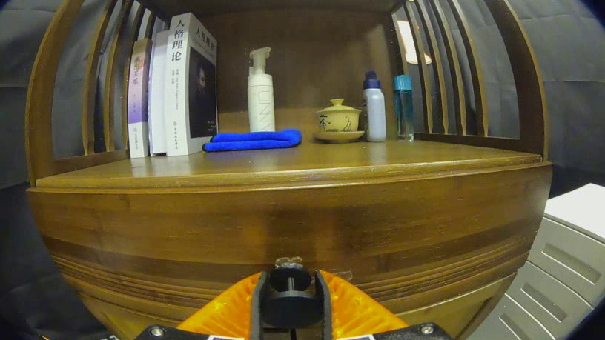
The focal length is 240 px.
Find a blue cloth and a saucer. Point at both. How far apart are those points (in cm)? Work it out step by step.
Blue cloth: pixel (286, 138), depth ≈ 34.2 cm
Saucer: pixel (329, 136), depth ≈ 38.4 cm
Difference in the image plane ≈ 6.9 cm
Depth difference = 38.4 - 34.2 = 4.2 cm
Total distance = sqrt(difference in the image plane^2 + depth difference^2) = sqrt(6.9^2 + 4.2^2) = 8.1 cm
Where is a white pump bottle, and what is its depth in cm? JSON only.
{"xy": [259, 78], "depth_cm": 36.7}
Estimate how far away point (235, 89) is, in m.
0.467
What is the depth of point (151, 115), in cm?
31.9
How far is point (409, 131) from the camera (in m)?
0.407
